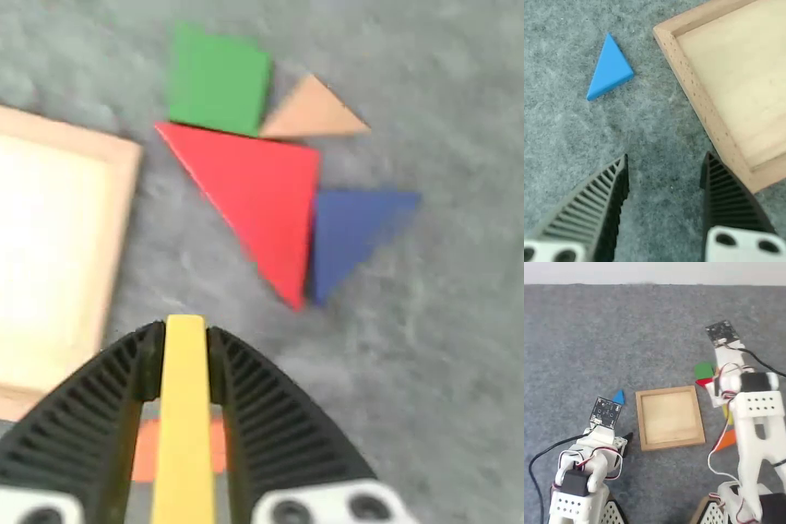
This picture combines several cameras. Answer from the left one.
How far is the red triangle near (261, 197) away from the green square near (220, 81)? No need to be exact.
0.05 m.
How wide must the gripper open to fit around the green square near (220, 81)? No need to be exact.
0.04 m.
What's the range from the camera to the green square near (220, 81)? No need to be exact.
0.20 m.
